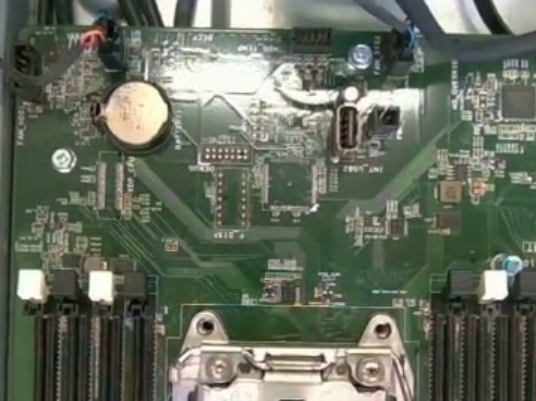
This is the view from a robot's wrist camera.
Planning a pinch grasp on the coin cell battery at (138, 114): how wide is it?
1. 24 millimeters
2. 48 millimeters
1. 24 millimeters
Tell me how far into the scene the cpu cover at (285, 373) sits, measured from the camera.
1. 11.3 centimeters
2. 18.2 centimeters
2. 18.2 centimeters
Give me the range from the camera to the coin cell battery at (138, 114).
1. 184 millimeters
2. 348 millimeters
1. 184 millimeters
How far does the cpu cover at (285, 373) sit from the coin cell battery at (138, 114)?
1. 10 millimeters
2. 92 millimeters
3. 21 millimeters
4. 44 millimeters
2. 92 millimeters
